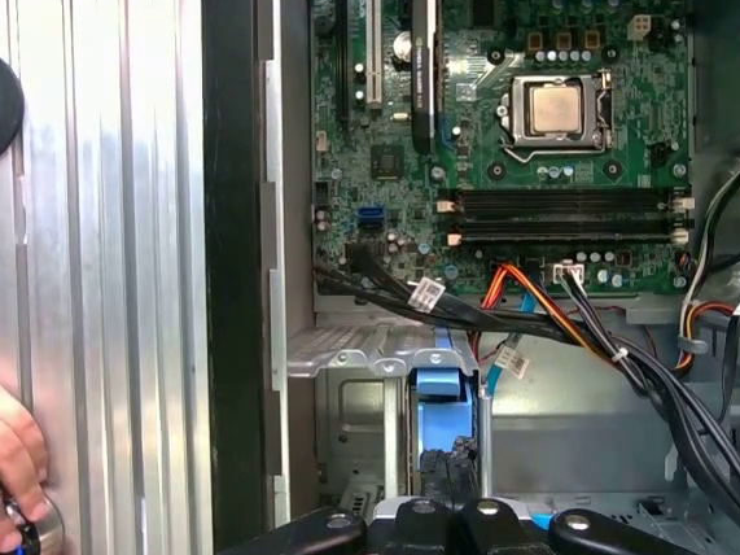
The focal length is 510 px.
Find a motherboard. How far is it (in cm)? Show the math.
Pixel: (520, 122)
Endpoints: (314, 124), (688, 124)
Apparent size = 688 - 314 = 374 px
True size ~ 24.4 cm
Depth = focal length * true size / apparent size = 510 * 24.4 / 374 = 33.3 cm
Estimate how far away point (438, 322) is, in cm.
27.4
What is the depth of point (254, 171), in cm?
17.8
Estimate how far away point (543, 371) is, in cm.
35.2
